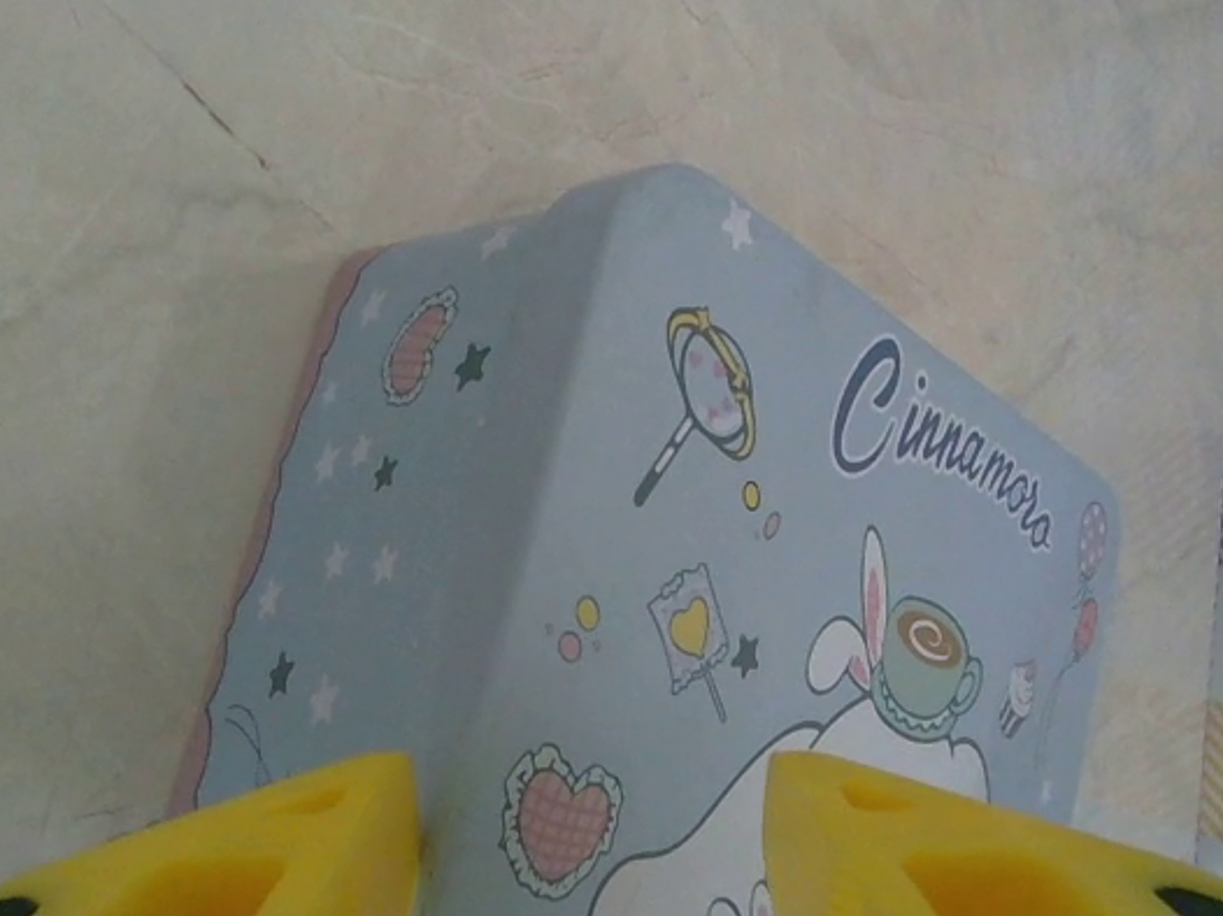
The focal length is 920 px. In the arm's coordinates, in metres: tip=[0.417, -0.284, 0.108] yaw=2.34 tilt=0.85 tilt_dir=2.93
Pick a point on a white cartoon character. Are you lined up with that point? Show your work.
White cartoon character: at (696, 907)
Going straight down, the gripper lands at: (513, 767)
Offset right in the picture ≈ 0.032 m
Offset up in the picture ≈ -0.028 m
Picture right, in the arm's axes = (cos(yaw), sin(yaw)) = (cos(2.34), sin(2.34)) = (-0.696, 0.718)
Picture up, in the arm's axes = (-sin(yaw), cos(yaw)) = (-0.718, -0.696)
Move = offset right × picture right + offset up × picture up = 0.032 × (-0.696, 0.718) + (-0.028) × (-0.718, -0.696) = (-0.002, 0.042) m
New position = tip + move = (0.417, -0.284) + (-0.002, 0.042) = (0.415, -0.242) m
Length of the move = √((-0.002)² + 0.042²) = 0.042 m
Lined up (within 0.02 m)? 0.042 ≥ 0.02, so no
